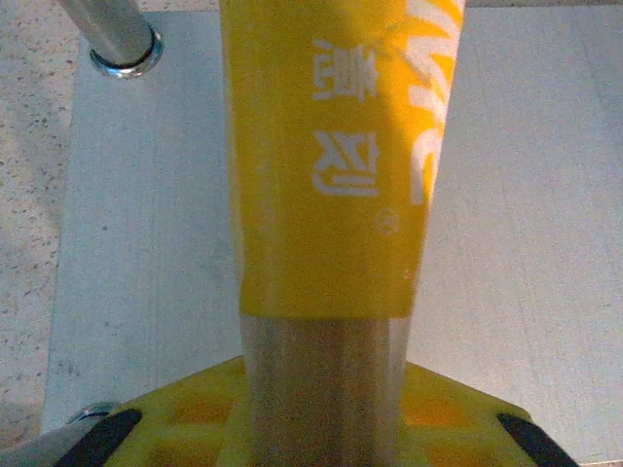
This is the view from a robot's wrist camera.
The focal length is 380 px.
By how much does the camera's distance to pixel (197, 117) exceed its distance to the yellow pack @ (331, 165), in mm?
About 107 mm.
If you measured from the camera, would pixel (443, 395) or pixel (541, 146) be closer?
Pixel (443, 395).
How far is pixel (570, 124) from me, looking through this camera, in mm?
About 166 mm.
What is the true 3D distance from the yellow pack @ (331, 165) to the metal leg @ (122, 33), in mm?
About 142 mm.
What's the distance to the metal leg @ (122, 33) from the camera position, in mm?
About 147 mm.
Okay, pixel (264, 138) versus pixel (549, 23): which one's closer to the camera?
Pixel (264, 138).
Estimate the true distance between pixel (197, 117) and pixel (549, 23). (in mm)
About 170 mm.
